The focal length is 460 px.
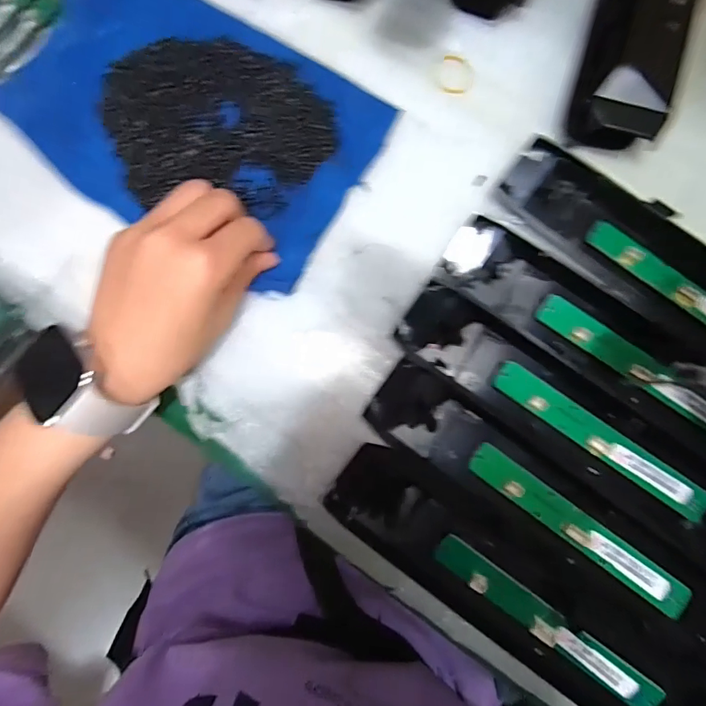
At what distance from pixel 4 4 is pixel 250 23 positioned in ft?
1.57

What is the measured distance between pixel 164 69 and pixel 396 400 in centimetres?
26.9

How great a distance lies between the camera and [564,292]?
29.6cm

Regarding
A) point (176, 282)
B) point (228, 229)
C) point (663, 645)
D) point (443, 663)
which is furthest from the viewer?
point (443, 663)

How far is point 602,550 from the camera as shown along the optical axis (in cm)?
28.4

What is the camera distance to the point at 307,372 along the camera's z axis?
0.29 metres

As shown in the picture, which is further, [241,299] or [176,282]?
[241,299]

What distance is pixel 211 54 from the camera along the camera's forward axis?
11.44 inches

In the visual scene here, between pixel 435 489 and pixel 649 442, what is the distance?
0.433 ft

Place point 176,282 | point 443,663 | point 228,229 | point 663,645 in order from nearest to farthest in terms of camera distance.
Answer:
point 176,282
point 228,229
point 663,645
point 443,663

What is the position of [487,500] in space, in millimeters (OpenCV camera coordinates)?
(80, 83, 288)

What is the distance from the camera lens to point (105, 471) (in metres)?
1.05

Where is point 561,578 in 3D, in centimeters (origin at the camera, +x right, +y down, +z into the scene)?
(12.0, 12.4, 28.6)

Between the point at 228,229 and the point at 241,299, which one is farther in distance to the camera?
the point at 241,299

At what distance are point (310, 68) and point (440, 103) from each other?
9.7cm

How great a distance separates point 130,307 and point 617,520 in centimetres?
30.4

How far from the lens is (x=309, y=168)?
0.29 metres

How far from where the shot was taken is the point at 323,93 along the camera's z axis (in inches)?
11.52

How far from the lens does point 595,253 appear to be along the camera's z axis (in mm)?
296

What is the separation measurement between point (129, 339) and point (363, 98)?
0.22 metres

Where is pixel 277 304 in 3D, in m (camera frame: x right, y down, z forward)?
(-0.049, -0.035, 0.294)

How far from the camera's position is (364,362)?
0.965 feet
